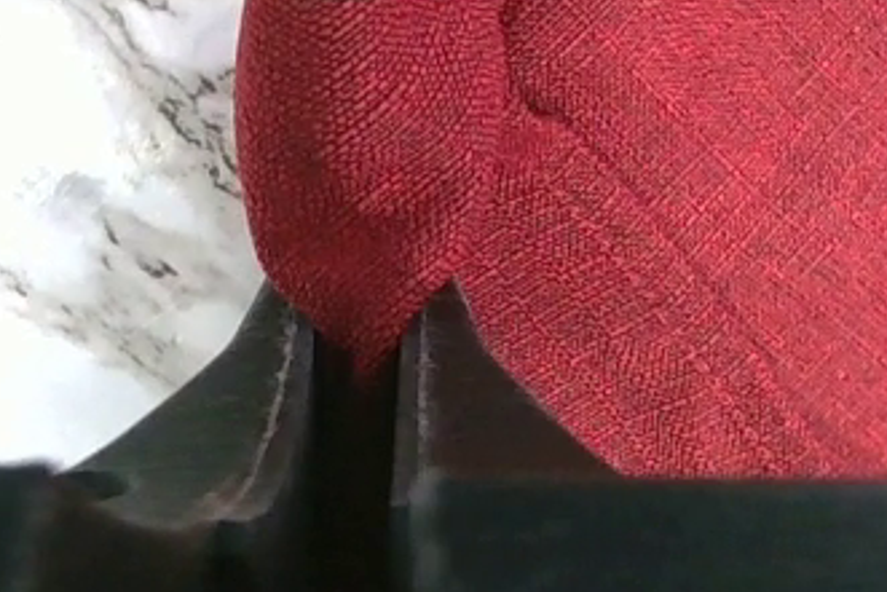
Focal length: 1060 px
Prompt: Compared with the jaws, is the napkin at [837, 196] on the left or the right?
Response: right

Prompt: Along the tool's pointing axis, how far past the tip is the napkin at [837, 196] (millimeters)? Digits only.
Response: 17

